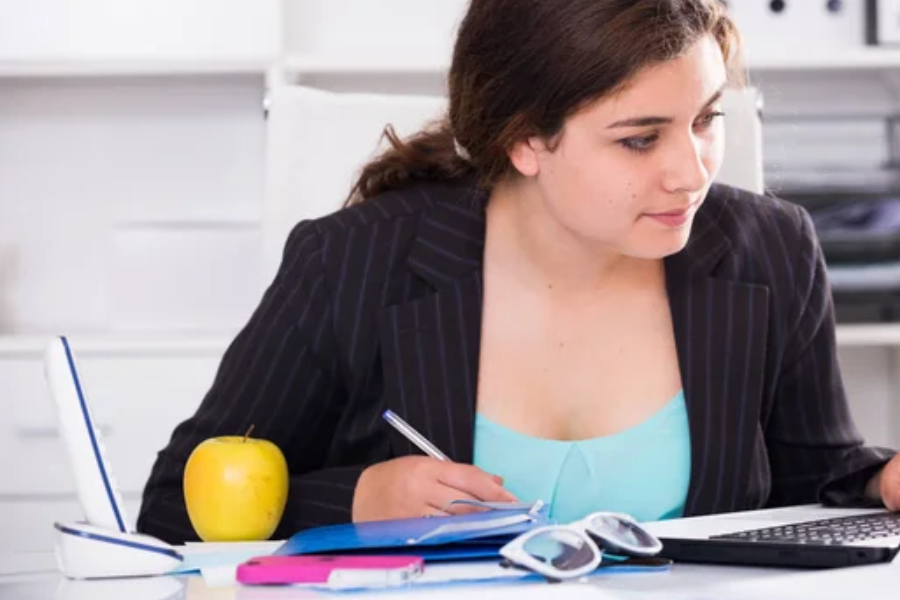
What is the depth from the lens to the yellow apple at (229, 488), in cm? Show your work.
Edges: (233, 435), (233, 542)
Actual size parallel to the image plane ≈ 7.8 cm
Size in pixels = 542 - 435 = 107 px
Focal length ≈ 2470 px
Distance = focal length · actual size / size in pixels = 2470 · 7.8 / 107 = 180.1 cm
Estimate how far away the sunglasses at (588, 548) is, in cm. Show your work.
Edges: (506, 562), (645, 528)
Actual size parallel to the image plane ≈ 9.3 cm
Size in pixels = √((645 - 506)² + (562 - 528)²) = 143 px
Distance = focal length · actual size / size in pixels = 2470 · 9.3 / 143 = 160.6 cm
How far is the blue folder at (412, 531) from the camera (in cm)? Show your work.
Edges: (275, 551), (548, 521)
Actual size parallel to the image plane ≈ 18.3 cm
Size in pixels = √((548 - 275)² + (551 - 521)²) = 275 px
Distance = focal length · actual size / size in pixels = 2470 · 18.3 / 275 = 164.4 cm
